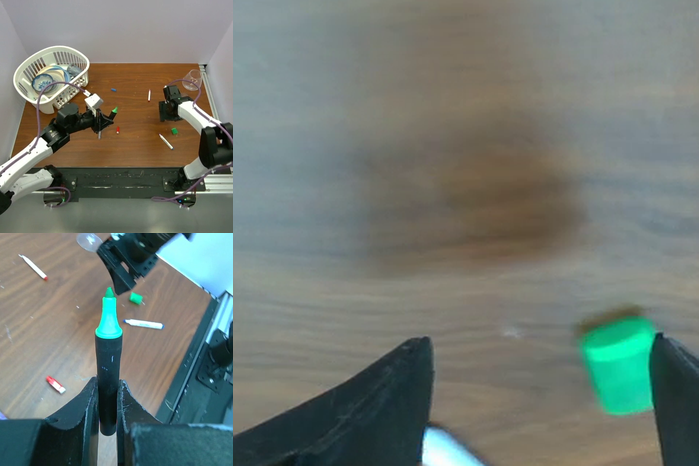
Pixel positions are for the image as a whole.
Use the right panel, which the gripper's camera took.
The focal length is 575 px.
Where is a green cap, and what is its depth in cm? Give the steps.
Location: (616, 363)
Edge pixels: (615, 323), (630, 415)
Size in the image = √((630 - 615)² + (415 - 323)²) = 93 px
Physical size ≈ 3.4 cm
Distance = focal length · physical size / size in the image = 575 · 3.4 / 93 = 21.0 cm
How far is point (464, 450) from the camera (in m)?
0.224
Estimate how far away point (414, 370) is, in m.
0.118
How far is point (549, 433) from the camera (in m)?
0.229
